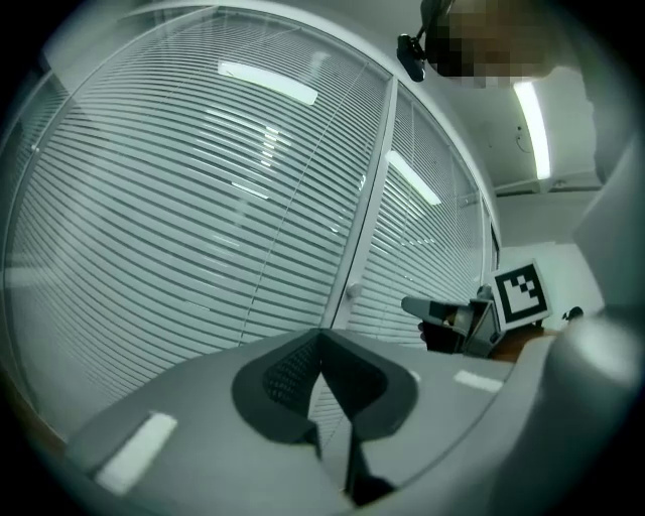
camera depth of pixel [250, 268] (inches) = 10.1
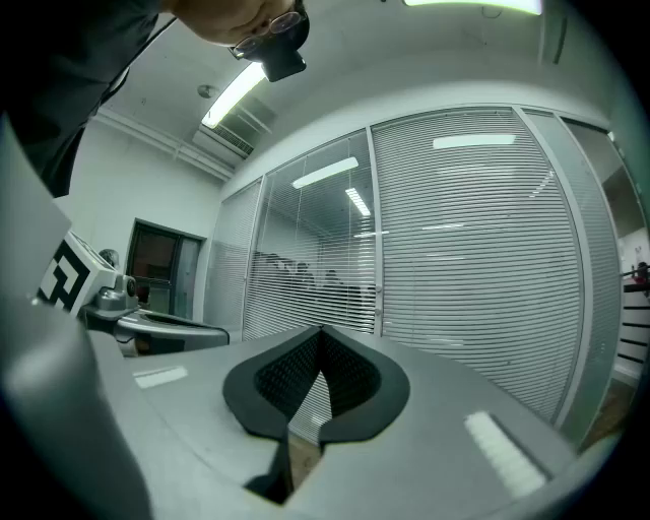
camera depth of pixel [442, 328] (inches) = 21.9
